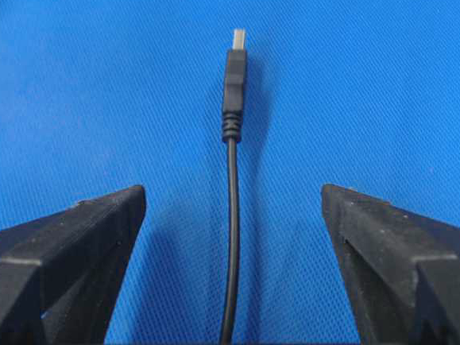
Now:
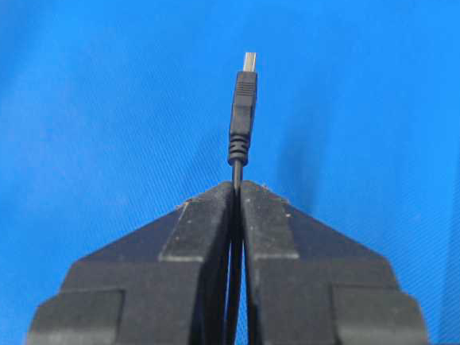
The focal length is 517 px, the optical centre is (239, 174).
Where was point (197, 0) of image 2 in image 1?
out of view
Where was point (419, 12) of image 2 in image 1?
out of view
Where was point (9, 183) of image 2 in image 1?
out of view
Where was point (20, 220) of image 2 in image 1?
out of view
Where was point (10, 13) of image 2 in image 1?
out of view
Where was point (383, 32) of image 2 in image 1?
out of view
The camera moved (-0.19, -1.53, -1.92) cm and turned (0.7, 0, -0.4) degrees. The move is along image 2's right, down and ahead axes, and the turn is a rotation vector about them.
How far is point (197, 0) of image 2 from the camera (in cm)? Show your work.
In image 1: out of view, so can't triangulate
Depth by eye ≈ 25.2 cm
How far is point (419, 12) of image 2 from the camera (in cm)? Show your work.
In image 1: out of view, so can't triangulate
Depth by eye ≈ 24.0 cm
